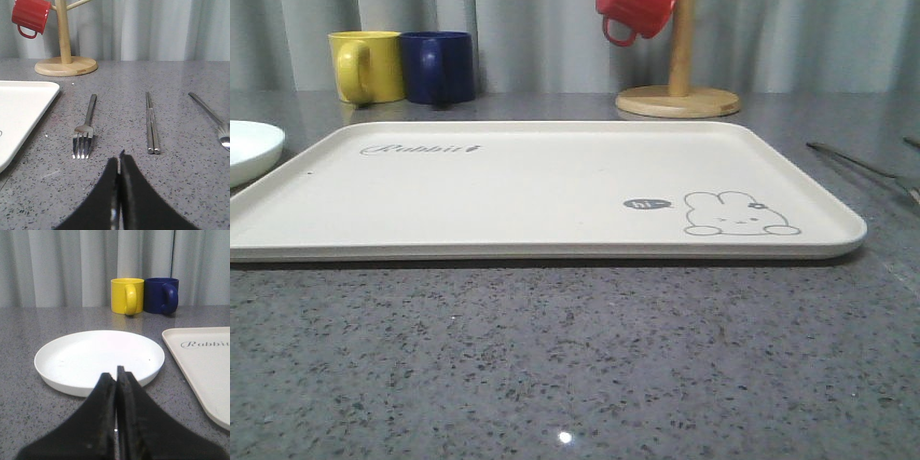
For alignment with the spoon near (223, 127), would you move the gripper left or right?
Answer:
Right
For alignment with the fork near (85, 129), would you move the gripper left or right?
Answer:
Left
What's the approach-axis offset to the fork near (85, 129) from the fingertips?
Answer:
17.0 centimetres
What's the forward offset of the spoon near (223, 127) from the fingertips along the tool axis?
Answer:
18.8 centimetres
